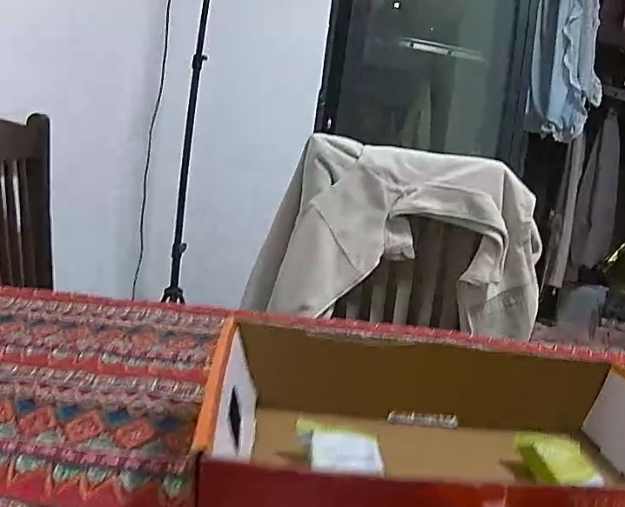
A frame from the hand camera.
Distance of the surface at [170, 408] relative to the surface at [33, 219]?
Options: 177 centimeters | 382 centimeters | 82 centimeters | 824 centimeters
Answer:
82 centimeters
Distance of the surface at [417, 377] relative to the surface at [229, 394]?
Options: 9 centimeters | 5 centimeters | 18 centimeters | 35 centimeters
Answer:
18 centimeters
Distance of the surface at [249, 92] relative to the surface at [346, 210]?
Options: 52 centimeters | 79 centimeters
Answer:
79 centimeters
